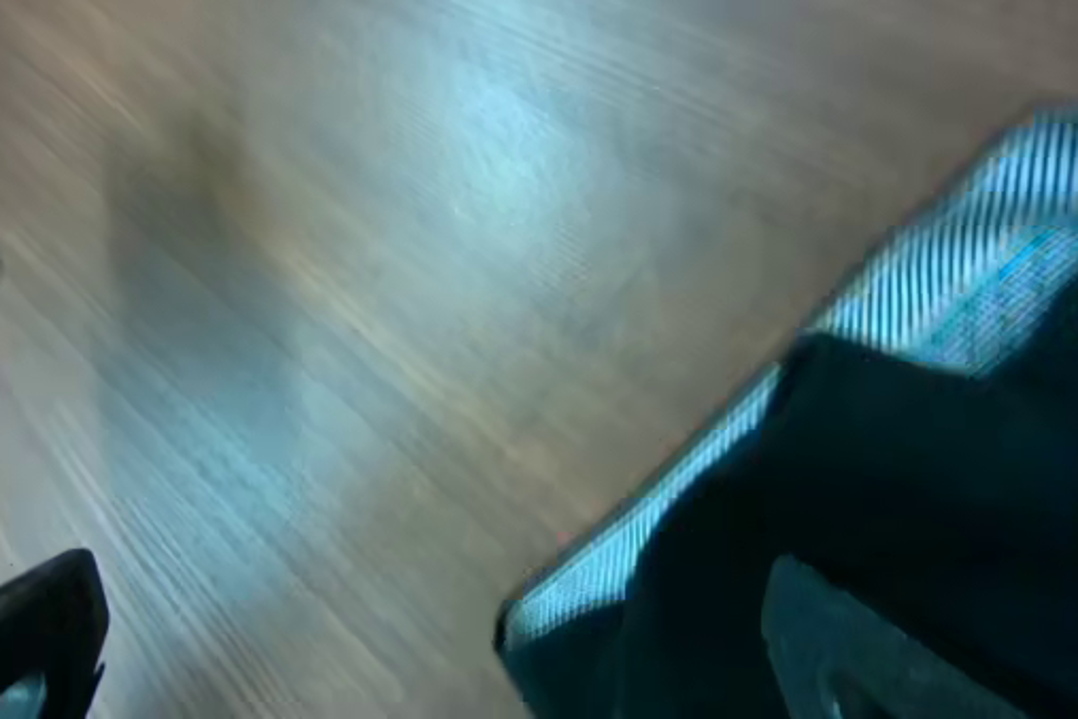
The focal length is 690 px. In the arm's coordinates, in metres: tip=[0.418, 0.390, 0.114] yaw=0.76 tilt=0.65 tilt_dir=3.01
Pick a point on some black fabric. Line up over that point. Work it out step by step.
Black fabric: pixel (938, 483)
Spot straight below the gripper: (624, 478)
Gap right in the image ≈ 0.075 m
Gap up in the image ≈ 0.006 m
Image right, in the arm's axes = (cos(yaw), sin(yaw)) = (cos(0.76), sin(0.76)) = (0.725, 0.689)
Image up, in the arm's axes = (-sin(yaw), cos(yaw)) = (-0.689, 0.725)
Move = gap right · image right + gap up · image up = 0.075 · (0.725, 0.689) + 0.006 · (-0.689, 0.725) = (0.050, 0.056) m
Target = tip + move = (0.418, 0.390) + (0.050, 0.056) = (0.468, 0.446) m
Length of the move = √(0.050² + 0.056²) = 0.075 m
Lined up before moving (within 0.02 m)? 0.075 ≥ 0.02, so no
